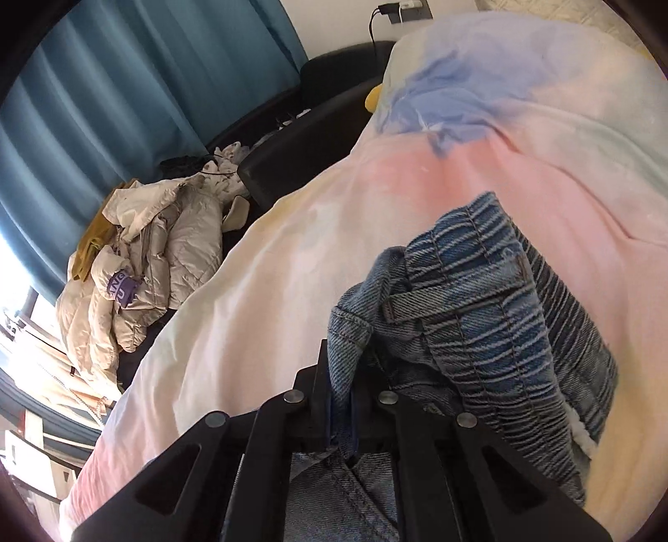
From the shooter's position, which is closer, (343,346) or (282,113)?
(343,346)

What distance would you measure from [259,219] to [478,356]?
276 millimetres

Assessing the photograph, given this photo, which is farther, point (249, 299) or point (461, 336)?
point (249, 299)

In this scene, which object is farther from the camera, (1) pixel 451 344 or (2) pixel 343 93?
(2) pixel 343 93

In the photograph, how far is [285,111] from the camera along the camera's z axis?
1002 mm

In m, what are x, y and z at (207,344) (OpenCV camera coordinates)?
(-0.121, 0.058, 0.204)

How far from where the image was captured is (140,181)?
30.89 inches

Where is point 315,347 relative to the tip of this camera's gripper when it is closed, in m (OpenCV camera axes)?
(-0.019, 0.011, 0.049)

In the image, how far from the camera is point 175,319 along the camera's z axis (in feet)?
0.777

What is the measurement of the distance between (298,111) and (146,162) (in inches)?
29.33

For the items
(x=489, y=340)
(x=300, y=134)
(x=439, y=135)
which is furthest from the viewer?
(x=300, y=134)

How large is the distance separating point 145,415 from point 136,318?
0.510 m

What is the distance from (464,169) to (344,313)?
22.3cm

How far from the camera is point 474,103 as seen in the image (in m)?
0.239

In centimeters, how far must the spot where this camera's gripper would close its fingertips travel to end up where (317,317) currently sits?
6.3

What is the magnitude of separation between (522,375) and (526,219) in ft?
0.517

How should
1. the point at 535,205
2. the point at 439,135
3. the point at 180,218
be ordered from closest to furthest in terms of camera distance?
the point at 535,205 → the point at 439,135 → the point at 180,218

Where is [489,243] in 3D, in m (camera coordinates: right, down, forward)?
(0.056, -0.014, 0.084)

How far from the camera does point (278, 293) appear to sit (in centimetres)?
21.2

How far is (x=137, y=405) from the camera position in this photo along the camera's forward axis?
19.9 centimetres

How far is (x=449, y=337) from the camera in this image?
93 mm

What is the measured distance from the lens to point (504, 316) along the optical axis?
0.081 metres

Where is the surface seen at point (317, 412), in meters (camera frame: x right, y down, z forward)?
(-0.007, 0.042, 0.073)

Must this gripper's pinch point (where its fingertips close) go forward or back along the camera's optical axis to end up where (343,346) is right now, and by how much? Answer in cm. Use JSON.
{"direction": "back", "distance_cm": 4.3}

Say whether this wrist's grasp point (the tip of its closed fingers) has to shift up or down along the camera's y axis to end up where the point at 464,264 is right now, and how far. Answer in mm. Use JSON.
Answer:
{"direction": "up", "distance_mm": 43}

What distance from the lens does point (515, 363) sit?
7.8 centimetres

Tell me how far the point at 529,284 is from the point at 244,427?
0.110 metres
